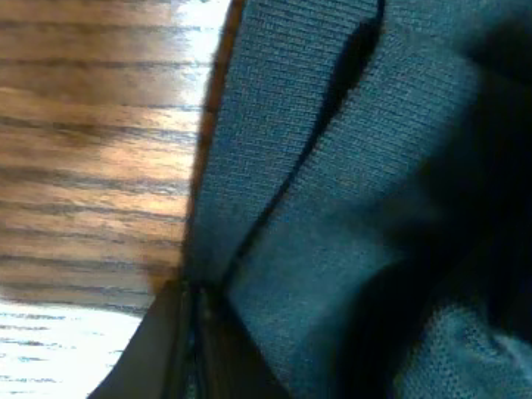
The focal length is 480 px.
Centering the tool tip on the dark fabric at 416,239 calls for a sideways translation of 4.2 cm right.
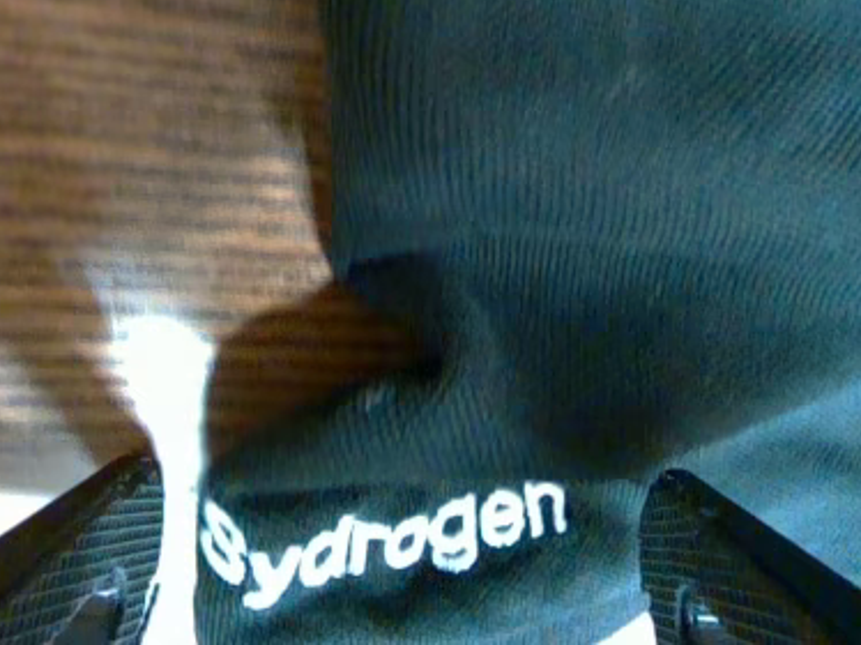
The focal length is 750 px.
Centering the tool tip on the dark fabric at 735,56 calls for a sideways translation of 3.5 cm right.
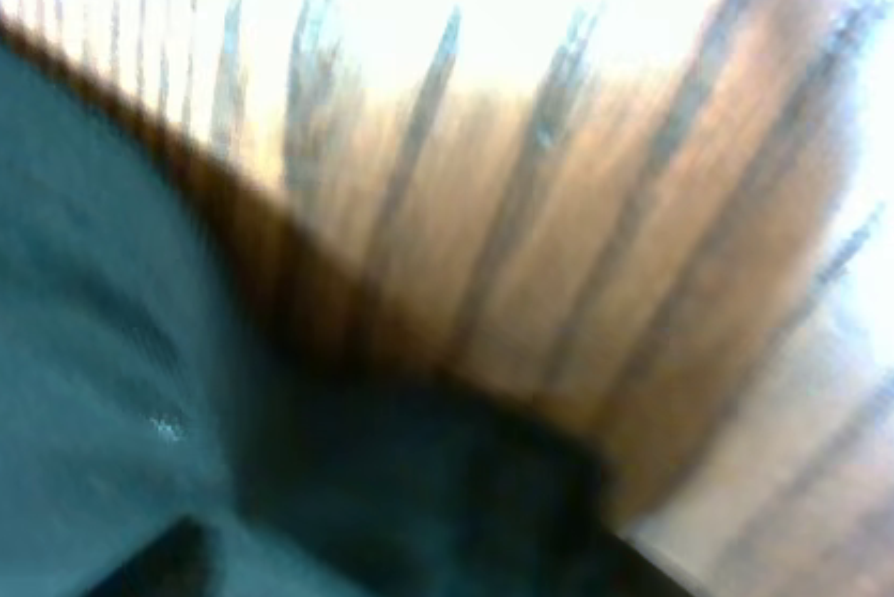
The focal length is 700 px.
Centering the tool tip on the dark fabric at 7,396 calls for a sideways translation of 6.2 cm left.
